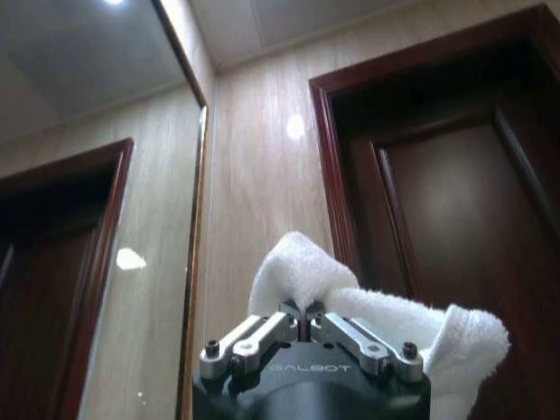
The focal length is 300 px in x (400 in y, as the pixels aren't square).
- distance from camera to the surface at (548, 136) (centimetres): 91
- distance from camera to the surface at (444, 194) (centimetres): 91
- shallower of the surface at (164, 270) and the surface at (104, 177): surface at (164, 270)
